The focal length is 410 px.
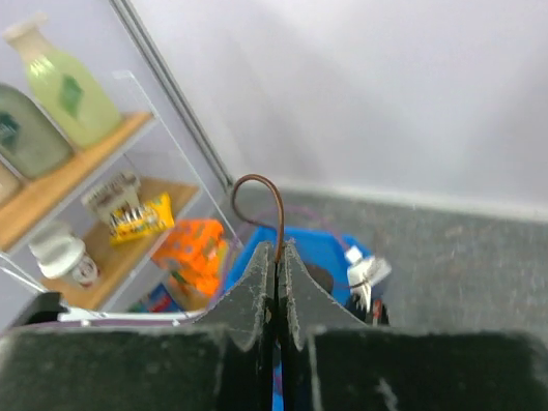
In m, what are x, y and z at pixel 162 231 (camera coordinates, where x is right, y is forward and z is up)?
(-0.190, 0.692, -0.044)

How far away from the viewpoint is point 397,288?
2.444 ft

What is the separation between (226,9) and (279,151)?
350 millimetres

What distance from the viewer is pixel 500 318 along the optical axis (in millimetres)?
625

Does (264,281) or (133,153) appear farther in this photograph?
(133,153)

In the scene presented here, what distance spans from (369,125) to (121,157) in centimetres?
50.7

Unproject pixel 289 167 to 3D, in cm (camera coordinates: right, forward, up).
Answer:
(4.0, 102.8, 9.7)

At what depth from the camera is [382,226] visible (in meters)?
0.850

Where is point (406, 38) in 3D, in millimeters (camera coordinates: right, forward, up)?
(212, 639, 267)

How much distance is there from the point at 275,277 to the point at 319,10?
0.674 meters

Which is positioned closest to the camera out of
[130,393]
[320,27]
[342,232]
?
[130,393]

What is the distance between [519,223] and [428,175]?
187 mm

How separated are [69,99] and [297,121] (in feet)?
1.526

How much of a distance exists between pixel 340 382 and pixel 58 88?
2.161 feet

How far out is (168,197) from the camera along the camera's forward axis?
2.304ft

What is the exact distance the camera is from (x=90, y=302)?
62.6cm

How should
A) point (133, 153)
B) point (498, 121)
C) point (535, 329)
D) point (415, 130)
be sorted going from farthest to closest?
point (133, 153)
point (415, 130)
point (498, 121)
point (535, 329)

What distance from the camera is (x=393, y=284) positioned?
74.1 cm

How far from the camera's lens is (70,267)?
60.6 centimetres

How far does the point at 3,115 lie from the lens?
0.565m

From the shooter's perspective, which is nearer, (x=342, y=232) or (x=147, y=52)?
(x=342, y=232)

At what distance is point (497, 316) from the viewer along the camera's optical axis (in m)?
0.630
